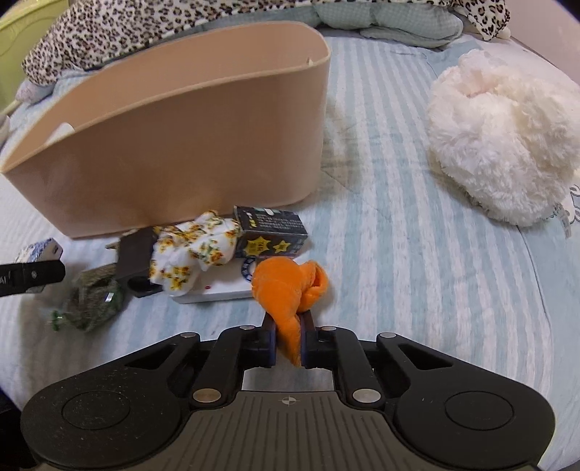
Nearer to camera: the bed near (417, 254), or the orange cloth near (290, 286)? Should be the orange cloth.
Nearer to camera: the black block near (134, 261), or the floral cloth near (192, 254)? Should be the floral cloth.
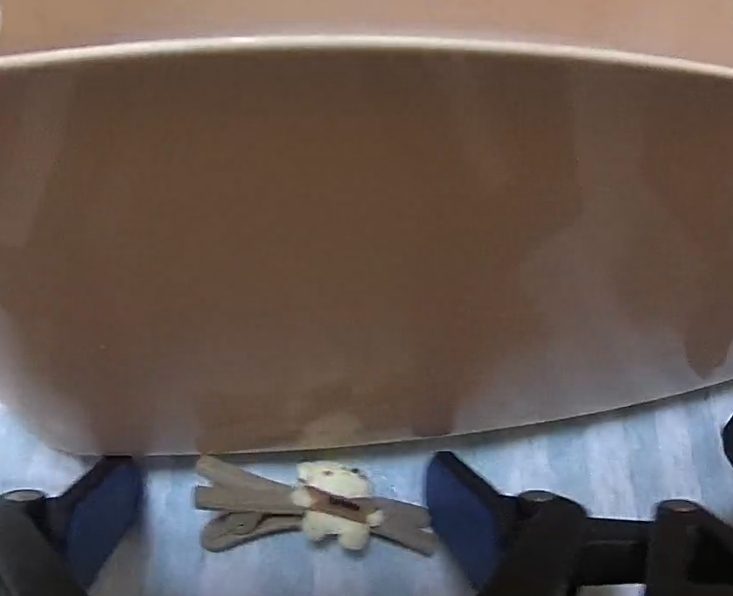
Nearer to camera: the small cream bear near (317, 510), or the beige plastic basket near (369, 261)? Should be the beige plastic basket.
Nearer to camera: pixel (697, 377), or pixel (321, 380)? Should be pixel (321, 380).
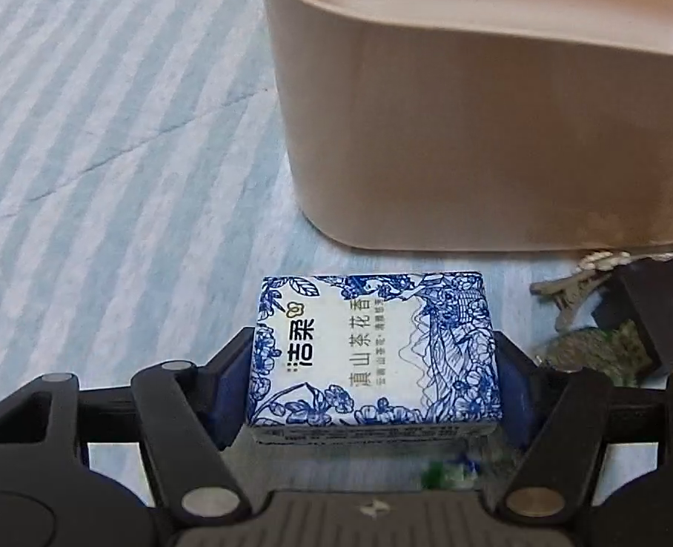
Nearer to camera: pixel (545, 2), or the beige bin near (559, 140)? Should be the beige bin near (559, 140).
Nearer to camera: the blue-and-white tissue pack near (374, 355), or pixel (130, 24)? Should be the blue-and-white tissue pack near (374, 355).
